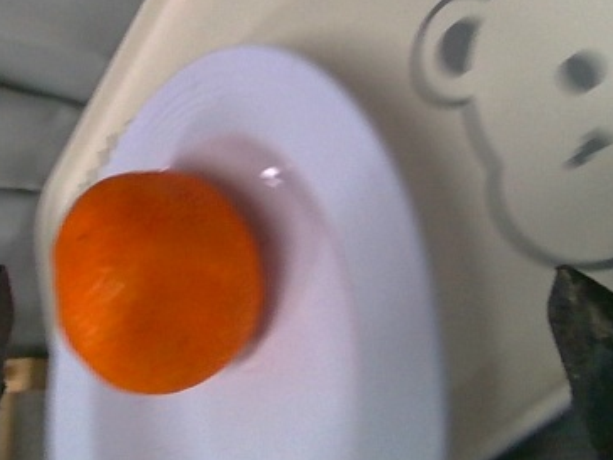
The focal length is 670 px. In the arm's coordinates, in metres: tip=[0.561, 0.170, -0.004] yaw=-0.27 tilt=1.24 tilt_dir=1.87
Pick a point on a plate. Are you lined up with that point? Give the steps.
Plate: pixel (317, 432)
Going straight down, the gripper lands at: (587, 326)
Gap right in the image ~ -0.091 m
Gap up in the image ~ -0.023 m
Image right, in the arm's axes = (cos(yaw), sin(yaw)) = (cos(-0.27), sin(-0.27)) = (0.964, -0.267)
Image up, in the arm's axes = (-sin(yaw), cos(yaw)) = (0.267, 0.964)
Move = gap right * image right + gap up * image up = -0.091 * (0.964, -0.267) + (-0.023) * (0.267, 0.964) = (-0.094, 0.002) m
Goal = tip + move = (0.561, 0.170) + (-0.094, 0.002) = (0.467, 0.172) m
Length of the move = sqrt((-0.094)**2 + 0.002**2) = 0.094 m
Lined up (within 0.02 m)? 0.094 >= 0.02, so no
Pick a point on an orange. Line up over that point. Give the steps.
Orange: pixel (155, 255)
Going straight down, the gripper lands at: (587, 326)
Gap right in the image ~ -0.096 m
Gap up in the image ~ 0.025 m
Image right, in the arm's axes = (cos(yaw), sin(yaw)) = (cos(-0.27), sin(-0.27)) = (0.964, -0.267)
Image up, in the arm's axes = (-sin(yaw), cos(yaw)) = (0.267, 0.964)
Move = gap right * image right + gap up * image up = -0.096 * (0.964, -0.267) + 0.025 * (0.267, 0.964) = (-0.086, 0.050) m
Goal = tip + move = (0.561, 0.170) + (-0.086, 0.050) = (0.475, 0.220) m
Length of the move = sqrt((-0.086)**2 + 0.050**2) = 0.099 m
Lined up already (within 0.02 m)? 0.099 >= 0.02, so no
